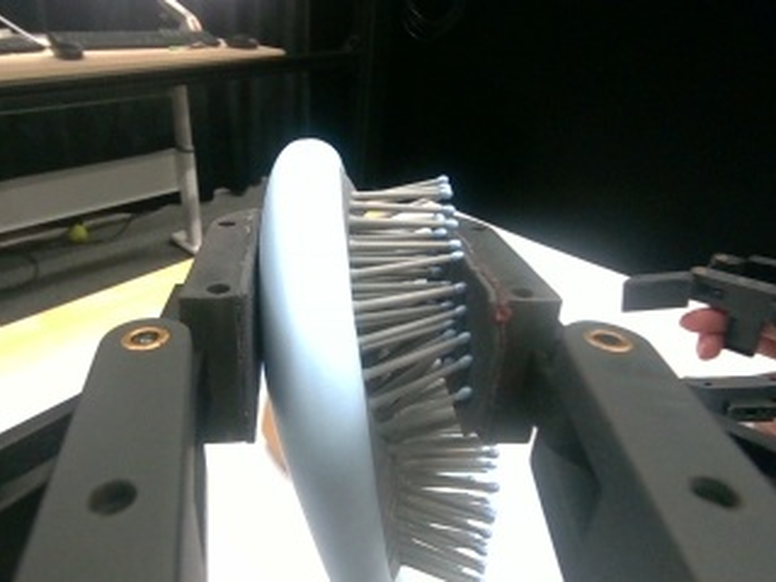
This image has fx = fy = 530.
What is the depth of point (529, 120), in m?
1.290
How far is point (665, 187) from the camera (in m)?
1.099
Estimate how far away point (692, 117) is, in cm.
102.6
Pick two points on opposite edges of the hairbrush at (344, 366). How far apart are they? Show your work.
True span ≈ 3.6 cm
Edges: (268, 379), (467, 347)
Apparent span = √((467 − 268)² + (379 − 347)²) = 202 px
